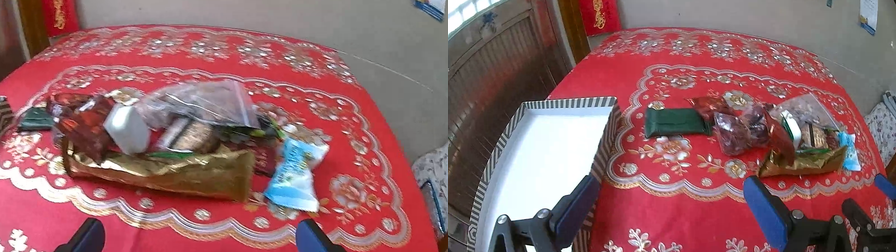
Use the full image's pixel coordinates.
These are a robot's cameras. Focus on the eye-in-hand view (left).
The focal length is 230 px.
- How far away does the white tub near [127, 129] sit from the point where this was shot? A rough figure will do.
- 20 cm
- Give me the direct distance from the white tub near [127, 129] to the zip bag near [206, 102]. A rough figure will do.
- 8 cm
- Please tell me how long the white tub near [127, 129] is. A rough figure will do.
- 5 cm
